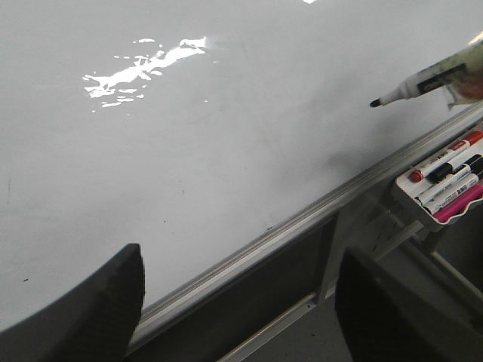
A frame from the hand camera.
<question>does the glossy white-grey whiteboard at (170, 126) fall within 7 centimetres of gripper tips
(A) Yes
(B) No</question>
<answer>(B) No</answer>
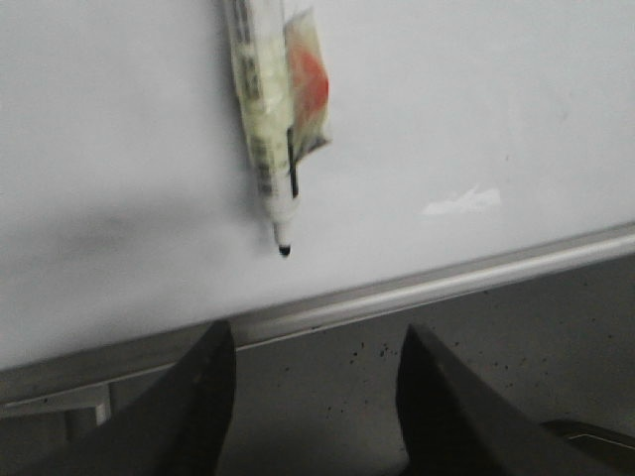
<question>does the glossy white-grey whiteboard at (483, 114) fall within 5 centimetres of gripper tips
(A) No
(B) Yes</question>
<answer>(A) No</answer>
